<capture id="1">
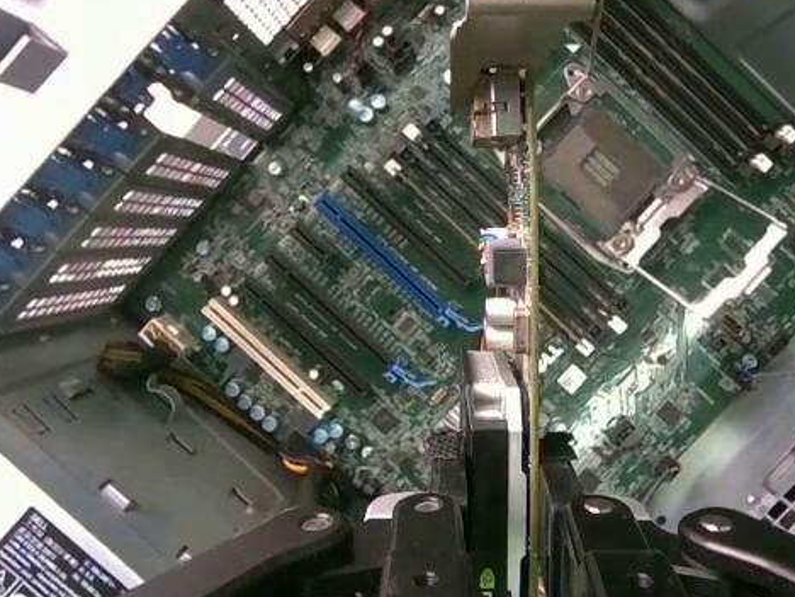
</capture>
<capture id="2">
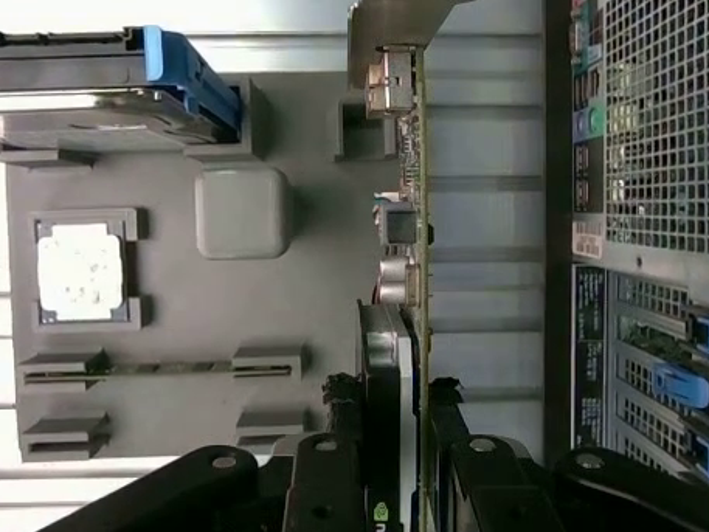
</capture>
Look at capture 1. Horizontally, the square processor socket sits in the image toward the right.
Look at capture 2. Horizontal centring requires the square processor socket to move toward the right.
